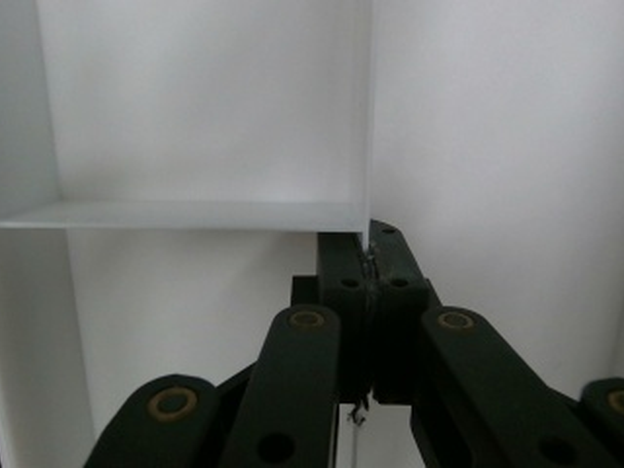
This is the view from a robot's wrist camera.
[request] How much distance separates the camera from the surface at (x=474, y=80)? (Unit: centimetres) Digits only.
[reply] 14.0
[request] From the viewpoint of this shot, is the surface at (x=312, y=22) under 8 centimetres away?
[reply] No.
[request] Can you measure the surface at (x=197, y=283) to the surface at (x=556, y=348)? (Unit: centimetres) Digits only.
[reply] 14.6
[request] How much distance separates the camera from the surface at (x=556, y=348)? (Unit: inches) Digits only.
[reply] 6.7
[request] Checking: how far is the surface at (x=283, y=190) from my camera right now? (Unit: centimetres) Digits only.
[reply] 15.6
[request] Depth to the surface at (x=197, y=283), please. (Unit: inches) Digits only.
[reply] 6.5
